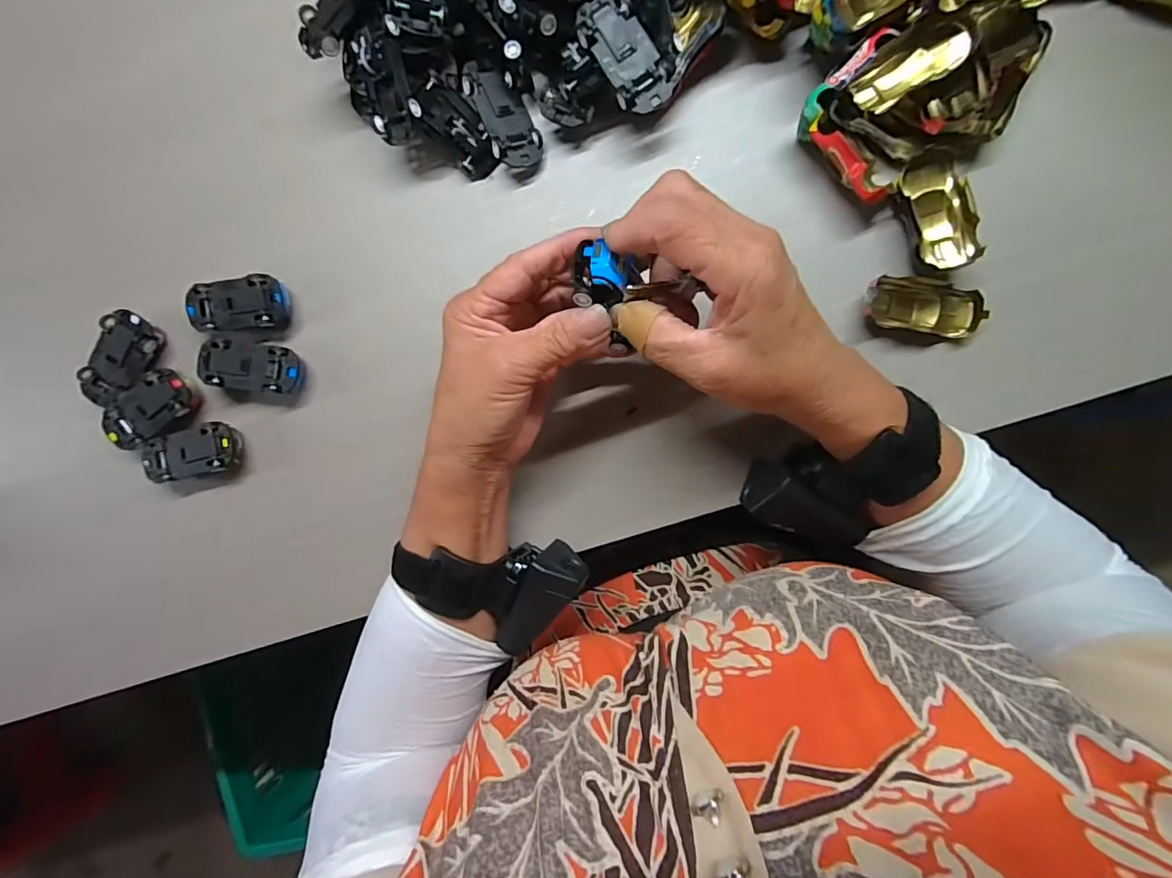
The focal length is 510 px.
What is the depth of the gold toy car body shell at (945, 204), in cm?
28.7
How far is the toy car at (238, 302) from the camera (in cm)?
32.4
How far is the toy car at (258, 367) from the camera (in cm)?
32.7
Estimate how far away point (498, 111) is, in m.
0.30
